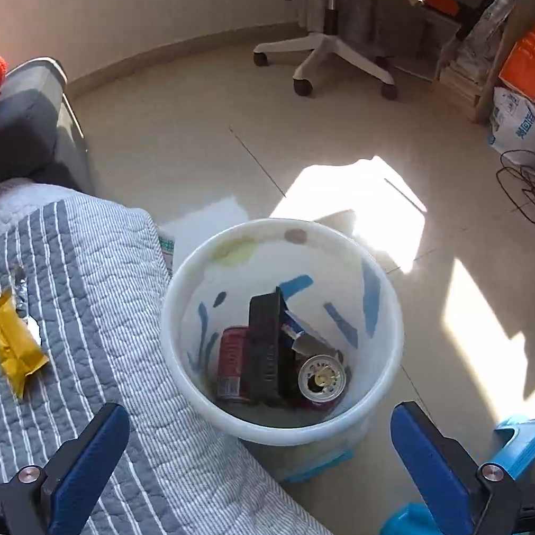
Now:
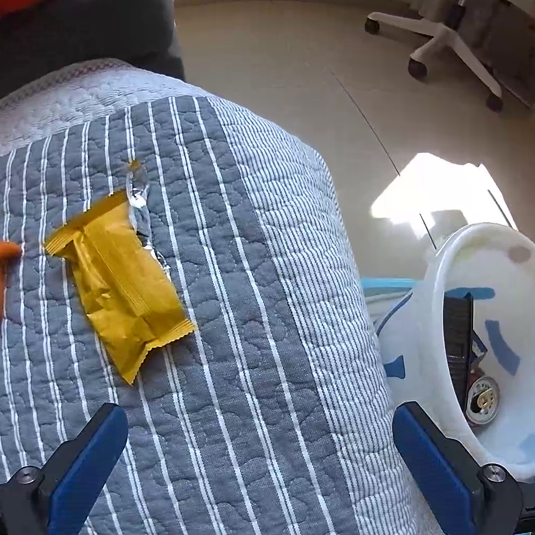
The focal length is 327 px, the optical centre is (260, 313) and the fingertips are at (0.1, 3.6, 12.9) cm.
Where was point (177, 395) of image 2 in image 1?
[47, 403]
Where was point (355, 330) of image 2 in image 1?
[141, 341]
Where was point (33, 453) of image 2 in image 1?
out of view
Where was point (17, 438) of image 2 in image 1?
out of view
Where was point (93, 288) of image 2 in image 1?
[1, 348]
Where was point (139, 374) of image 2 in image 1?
[27, 394]
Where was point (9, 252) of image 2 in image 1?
out of view
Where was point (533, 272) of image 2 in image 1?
[320, 247]
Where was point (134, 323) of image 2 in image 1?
[17, 362]
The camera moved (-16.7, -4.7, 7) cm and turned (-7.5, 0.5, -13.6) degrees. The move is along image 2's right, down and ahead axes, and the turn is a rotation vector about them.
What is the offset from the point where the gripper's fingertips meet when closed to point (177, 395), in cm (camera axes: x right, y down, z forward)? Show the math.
Match in image 1: (47, 403)
Lens distortion: too large to triangulate
Depth ≈ 18.7 cm
Right of the camera ≈ -5.0 cm
Down from the camera ≈ 4.9 cm
Offset = (right, down, depth) − fingertips = (-5.0, 4.9, 18.7) − (0.1, 3.6, 12.9) = (-5.1, 1.3, 5.8) cm
Between the fingers? no
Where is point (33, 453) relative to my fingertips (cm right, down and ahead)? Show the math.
Match in image 1: out of view, so can't triangulate
Depth ≈ 16.7 cm
Right of the camera ≈ -15.5 cm
Down from the camera ≈ 9.6 cm
Offset = (right, down, depth) − fingertips = (-15.5, 9.6, 16.7) − (0.1, 3.6, 12.9) = (-15.6, 6.0, 3.8) cm
Between the fingers? no
